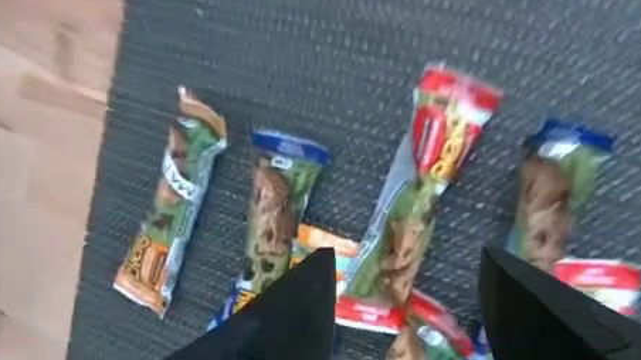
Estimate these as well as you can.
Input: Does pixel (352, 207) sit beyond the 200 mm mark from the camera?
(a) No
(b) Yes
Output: (b)
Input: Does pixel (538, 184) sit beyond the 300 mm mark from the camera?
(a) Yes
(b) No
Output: (b)
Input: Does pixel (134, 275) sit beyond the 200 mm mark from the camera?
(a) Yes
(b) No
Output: (a)
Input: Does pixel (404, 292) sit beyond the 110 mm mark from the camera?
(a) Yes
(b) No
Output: (a)
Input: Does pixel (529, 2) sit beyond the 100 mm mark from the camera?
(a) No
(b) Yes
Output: (b)
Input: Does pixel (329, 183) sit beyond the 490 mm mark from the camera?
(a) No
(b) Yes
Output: (a)
